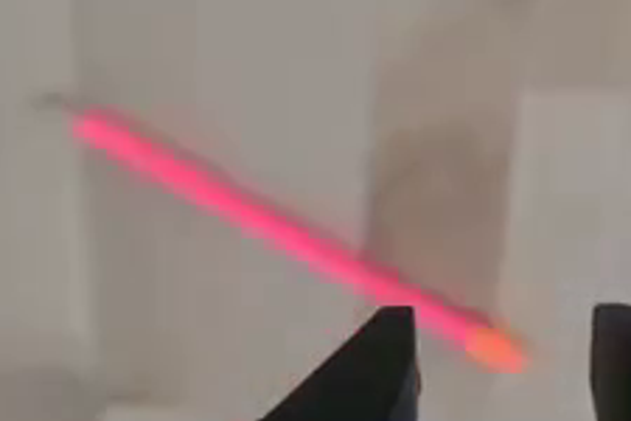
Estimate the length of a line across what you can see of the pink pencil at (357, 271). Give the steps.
Physical size: about 17.6 cm
Edge pixels: (70, 112), (524, 364)
Size in the image = sqrt((524 - 70)^2 + (364 - 112)^2) = 519 px
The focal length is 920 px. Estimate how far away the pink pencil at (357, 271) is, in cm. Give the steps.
Distance = focal length * physical size / size in the image = 920 * 17.6 / 519 = 31.2 cm
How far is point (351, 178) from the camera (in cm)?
30.3
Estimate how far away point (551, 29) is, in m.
0.29
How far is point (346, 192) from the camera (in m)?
0.30
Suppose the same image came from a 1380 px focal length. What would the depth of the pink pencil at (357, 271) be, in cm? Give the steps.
Distance = focal length * physical size / size in the image = 1380 * 17.6 / 519 = 46.8 cm
